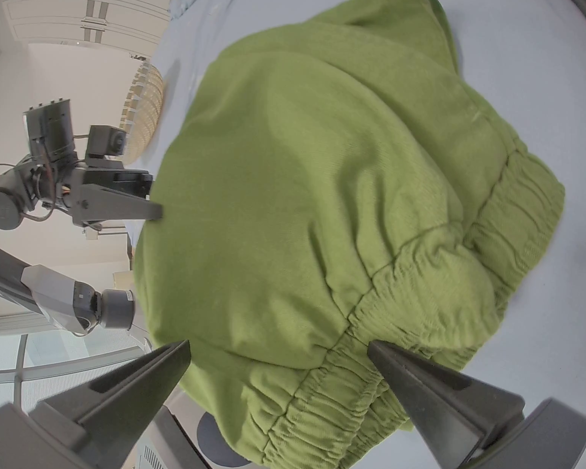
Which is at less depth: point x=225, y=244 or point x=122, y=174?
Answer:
point x=225, y=244
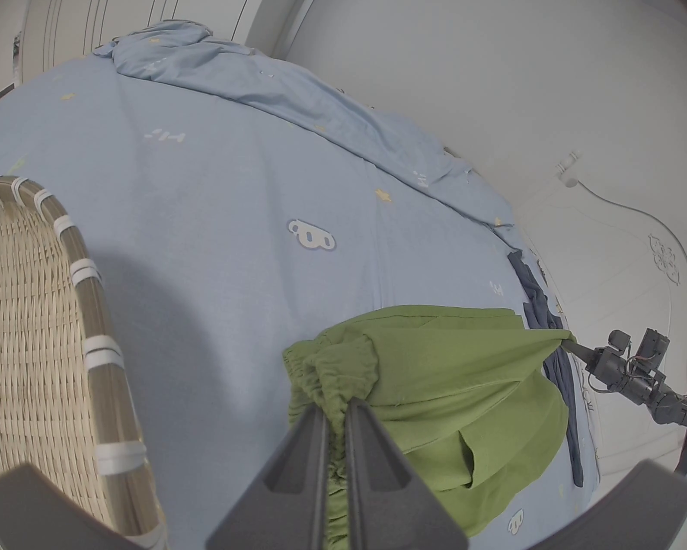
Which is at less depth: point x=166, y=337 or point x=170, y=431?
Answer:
point x=170, y=431
